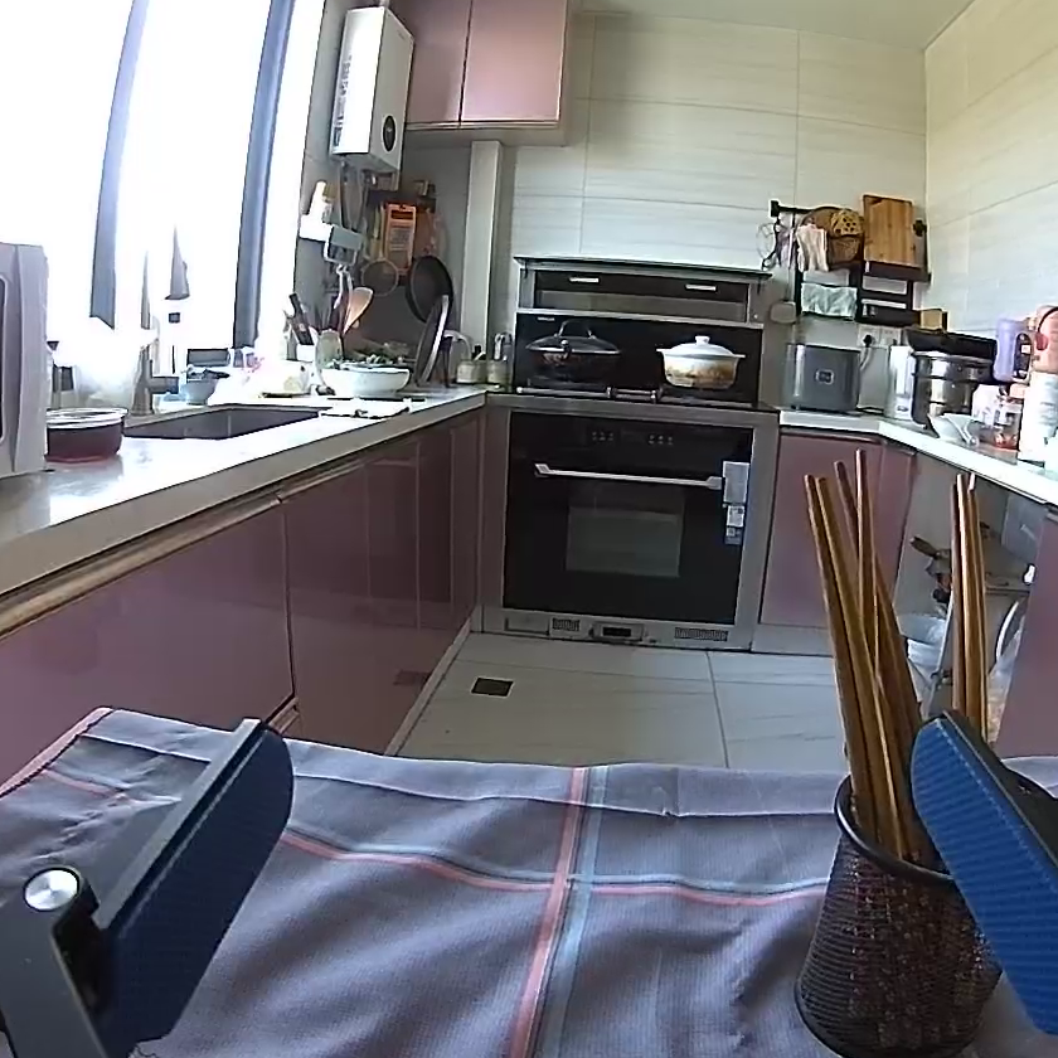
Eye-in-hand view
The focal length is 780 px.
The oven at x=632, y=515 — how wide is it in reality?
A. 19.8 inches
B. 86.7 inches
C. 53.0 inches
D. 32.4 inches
D
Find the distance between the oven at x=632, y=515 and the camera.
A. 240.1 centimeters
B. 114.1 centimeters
A
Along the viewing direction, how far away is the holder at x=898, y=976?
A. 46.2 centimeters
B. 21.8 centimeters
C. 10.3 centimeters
B
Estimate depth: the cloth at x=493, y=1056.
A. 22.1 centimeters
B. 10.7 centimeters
A
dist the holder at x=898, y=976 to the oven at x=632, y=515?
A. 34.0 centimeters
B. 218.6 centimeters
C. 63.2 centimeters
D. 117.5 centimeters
B
